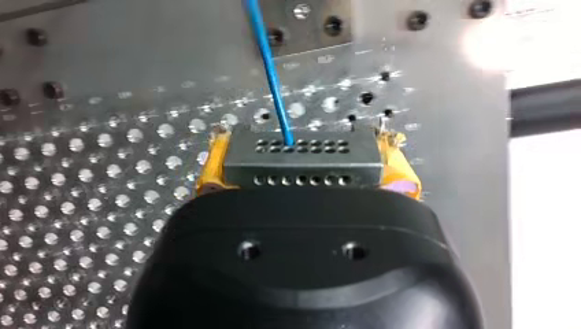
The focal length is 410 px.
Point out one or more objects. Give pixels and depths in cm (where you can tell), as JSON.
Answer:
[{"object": "blue cable", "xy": [266, 62]}, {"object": "connector", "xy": [302, 165], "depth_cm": 11.9}]

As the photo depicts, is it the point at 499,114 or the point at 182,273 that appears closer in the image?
the point at 182,273

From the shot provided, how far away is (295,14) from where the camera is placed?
0.216 metres

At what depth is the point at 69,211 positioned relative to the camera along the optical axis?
274 millimetres

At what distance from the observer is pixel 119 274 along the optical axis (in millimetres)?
284

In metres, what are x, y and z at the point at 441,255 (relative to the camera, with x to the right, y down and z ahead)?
(0.029, 0.017, 0.079)

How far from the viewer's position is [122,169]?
10.26 inches

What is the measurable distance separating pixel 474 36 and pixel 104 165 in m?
0.228

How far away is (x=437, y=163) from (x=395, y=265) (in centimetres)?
17.5

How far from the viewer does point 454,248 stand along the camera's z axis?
24.8cm

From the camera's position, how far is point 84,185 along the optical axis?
0.268 m

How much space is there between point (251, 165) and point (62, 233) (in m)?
0.220

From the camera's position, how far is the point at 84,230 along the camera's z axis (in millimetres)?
277

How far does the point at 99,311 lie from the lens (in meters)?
0.295

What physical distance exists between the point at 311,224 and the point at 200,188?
2.05 inches

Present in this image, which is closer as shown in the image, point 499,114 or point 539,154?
point 499,114

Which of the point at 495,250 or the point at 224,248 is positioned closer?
the point at 224,248

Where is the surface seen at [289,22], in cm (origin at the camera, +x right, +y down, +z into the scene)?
(0.0, -7.7, 21.8)
